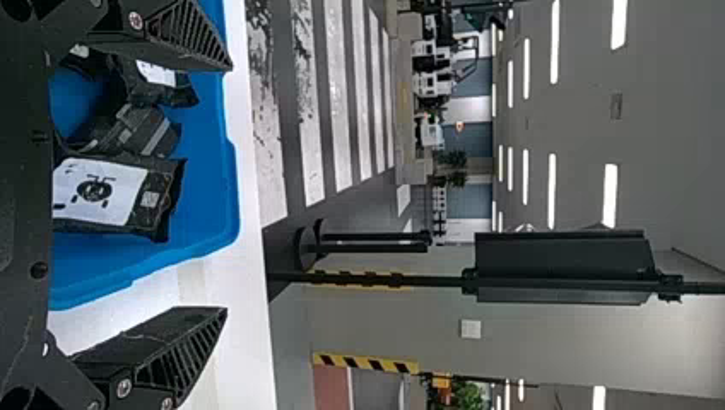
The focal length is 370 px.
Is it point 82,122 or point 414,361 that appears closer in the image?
point 82,122

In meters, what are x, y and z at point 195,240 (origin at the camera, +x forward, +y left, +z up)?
(0.395, 0.179, -0.039)

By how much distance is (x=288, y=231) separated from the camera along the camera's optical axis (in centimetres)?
246.4

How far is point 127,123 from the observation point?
1.121 ft

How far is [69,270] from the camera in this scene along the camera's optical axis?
27.6cm

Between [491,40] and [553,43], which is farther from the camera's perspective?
[491,40]

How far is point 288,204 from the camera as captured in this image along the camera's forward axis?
2468 millimetres

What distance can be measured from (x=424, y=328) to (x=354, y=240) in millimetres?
860

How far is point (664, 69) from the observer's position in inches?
114.48

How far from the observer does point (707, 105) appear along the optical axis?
2437 millimetres

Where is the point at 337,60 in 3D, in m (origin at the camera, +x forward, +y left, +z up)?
(3.543, 0.242, 1.375)

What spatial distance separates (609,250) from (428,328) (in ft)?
4.286

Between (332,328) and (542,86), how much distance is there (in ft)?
19.462

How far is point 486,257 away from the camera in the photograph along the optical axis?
1683 millimetres

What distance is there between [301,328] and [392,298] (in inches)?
27.16

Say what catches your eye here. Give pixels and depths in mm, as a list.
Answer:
- labelled packet [103,195]: 303 mm

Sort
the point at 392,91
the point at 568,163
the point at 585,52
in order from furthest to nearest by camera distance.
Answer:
1. the point at 392,91
2. the point at 568,163
3. the point at 585,52

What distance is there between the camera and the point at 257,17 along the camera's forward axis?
2102 millimetres
